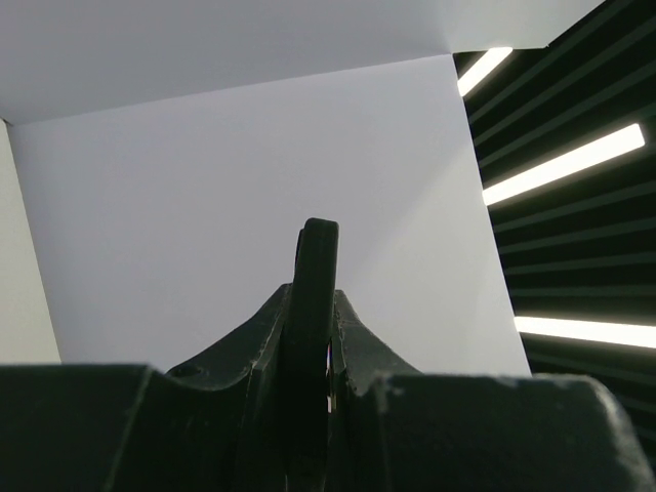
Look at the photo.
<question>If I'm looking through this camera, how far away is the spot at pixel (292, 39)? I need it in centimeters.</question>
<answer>about 72.2cm</answer>
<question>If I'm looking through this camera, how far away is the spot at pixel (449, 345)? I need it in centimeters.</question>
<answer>about 90.0cm</answer>
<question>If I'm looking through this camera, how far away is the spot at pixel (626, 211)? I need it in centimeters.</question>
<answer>about 193.2cm</answer>
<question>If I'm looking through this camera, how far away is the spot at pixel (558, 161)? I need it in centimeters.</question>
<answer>about 213.6cm</answer>
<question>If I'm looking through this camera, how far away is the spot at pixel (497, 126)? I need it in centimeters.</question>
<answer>about 252.2cm</answer>
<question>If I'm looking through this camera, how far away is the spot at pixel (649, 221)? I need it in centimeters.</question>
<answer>about 181.5cm</answer>
